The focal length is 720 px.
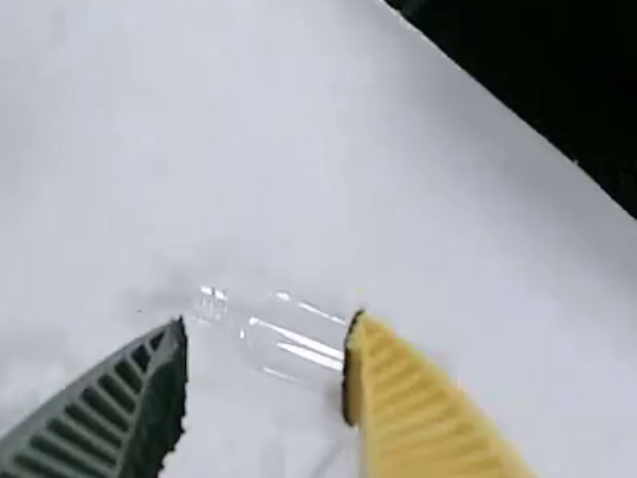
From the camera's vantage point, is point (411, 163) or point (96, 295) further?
point (411, 163)

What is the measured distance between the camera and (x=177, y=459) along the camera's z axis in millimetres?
274

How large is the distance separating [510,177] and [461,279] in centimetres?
7.4

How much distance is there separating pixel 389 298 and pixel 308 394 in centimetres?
6.2

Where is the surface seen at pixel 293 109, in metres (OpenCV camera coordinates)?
(-0.012, -0.064, 0.350)

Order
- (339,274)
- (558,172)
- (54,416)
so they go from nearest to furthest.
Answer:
(54,416), (339,274), (558,172)

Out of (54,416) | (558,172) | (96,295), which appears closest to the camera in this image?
(54,416)

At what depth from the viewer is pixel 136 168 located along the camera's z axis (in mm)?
301

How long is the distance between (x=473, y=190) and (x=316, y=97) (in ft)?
0.320

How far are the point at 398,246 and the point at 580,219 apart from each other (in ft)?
0.407

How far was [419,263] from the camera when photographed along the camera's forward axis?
35.4cm

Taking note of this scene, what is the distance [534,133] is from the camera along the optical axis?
0.422m

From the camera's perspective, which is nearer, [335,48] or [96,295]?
[96,295]

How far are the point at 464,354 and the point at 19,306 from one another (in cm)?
20.1

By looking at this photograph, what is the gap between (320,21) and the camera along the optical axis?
377 mm

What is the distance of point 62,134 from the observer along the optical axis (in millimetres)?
290

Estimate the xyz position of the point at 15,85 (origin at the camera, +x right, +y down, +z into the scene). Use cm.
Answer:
(-12.7, -6.4, 28.8)

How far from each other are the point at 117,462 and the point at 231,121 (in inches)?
10.00

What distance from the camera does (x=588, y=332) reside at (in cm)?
39.1

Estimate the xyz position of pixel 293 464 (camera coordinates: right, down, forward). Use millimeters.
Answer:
(-10, 90, 295)

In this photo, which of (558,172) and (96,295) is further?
(558,172)

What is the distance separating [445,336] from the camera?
0.347 m

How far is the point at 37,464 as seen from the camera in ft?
0.287
